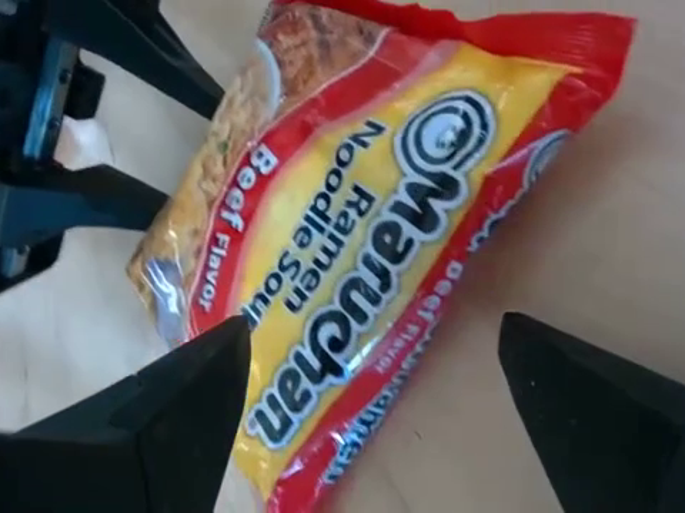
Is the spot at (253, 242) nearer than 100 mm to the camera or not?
nope

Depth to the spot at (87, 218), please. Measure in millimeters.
189 mm

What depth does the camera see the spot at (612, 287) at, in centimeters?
9.7 cm

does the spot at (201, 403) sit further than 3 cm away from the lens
yep

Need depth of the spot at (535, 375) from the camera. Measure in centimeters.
8.2 cm

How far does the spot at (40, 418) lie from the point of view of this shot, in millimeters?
276 mm

